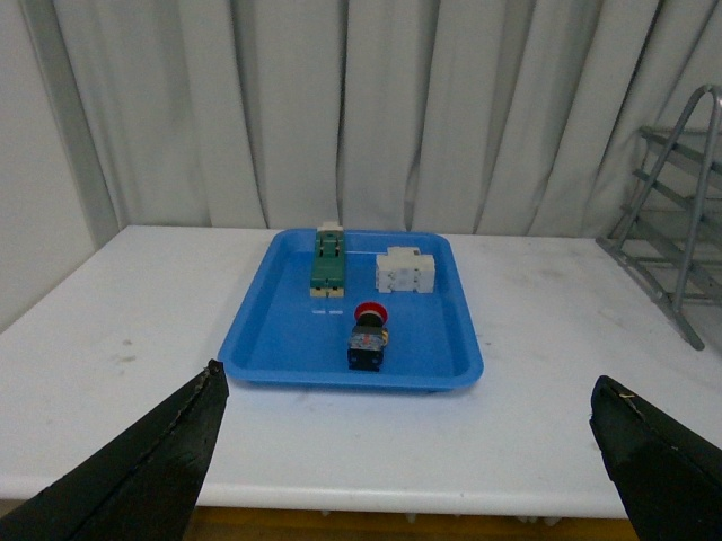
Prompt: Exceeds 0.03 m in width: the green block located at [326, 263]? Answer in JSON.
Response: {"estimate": true}

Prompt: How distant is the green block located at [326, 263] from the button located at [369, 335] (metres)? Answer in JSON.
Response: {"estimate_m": 0.164}

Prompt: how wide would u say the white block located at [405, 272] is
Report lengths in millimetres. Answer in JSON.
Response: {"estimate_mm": 78}

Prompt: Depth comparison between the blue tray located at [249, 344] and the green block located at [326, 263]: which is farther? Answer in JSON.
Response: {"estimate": "green block"}

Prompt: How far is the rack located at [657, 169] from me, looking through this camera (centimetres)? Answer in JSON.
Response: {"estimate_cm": 61.9}

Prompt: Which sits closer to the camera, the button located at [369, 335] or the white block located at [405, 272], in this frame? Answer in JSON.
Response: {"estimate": "button"}

